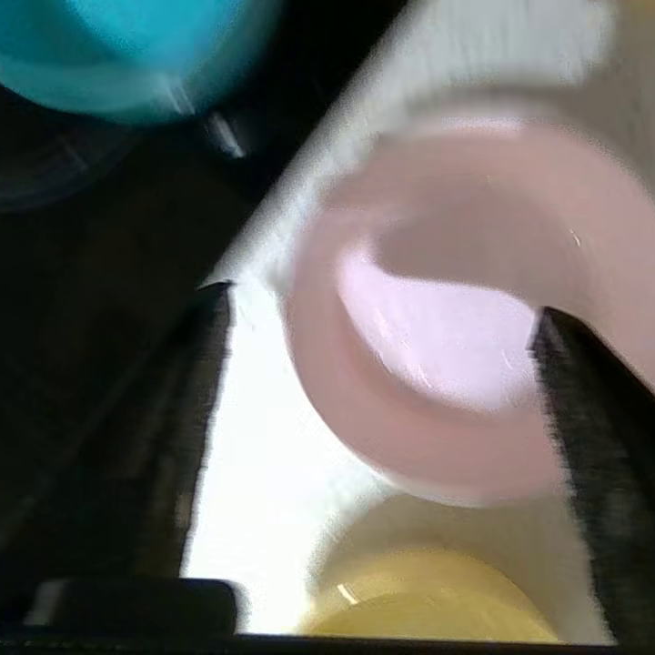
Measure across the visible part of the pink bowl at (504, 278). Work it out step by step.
Physical span: about 13.2 cm
Endpoints: (340, 439), (622, 164)
Span in the image = sqrt((622 - 340)^2 + (439 - 164)^2) = 394 px
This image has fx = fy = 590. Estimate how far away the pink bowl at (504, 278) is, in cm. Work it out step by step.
Depth = focal length * physical span / span in the image = 590 * 13.2 / 394 = 19.8 cm
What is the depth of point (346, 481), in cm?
24.2
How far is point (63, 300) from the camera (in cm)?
24.2
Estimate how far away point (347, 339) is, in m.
0.221
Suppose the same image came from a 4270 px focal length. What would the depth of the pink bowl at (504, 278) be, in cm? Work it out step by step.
Depth = focal length * physical span / span in the image = 4270 * 13.2 / 394 = 143.1 cm
